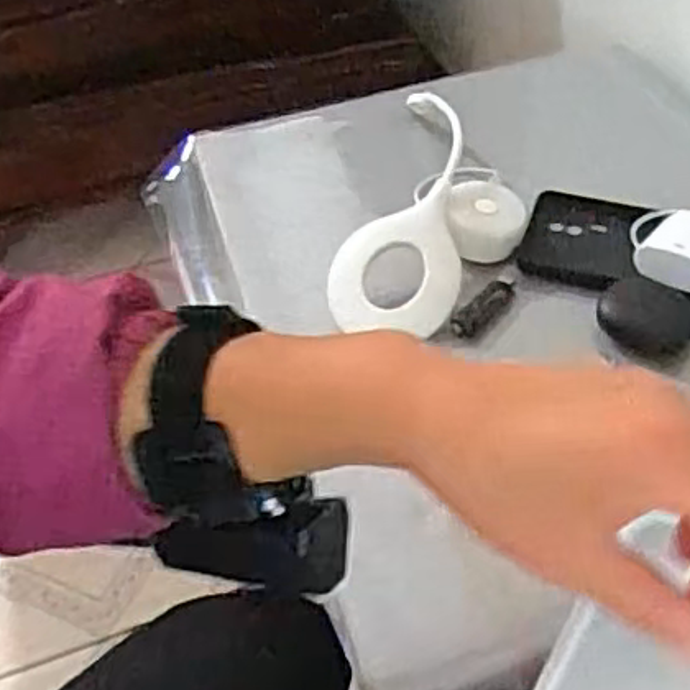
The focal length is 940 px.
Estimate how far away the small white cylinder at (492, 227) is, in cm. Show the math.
Endpoints: (486, 179), (486, 266)
True size ≈ 5.9 cm
Apparent size = 266 − 179 = 87 px
Depth = focal length × true size / apparent size = 940 × 5.9 / 87 = 63.7 cm
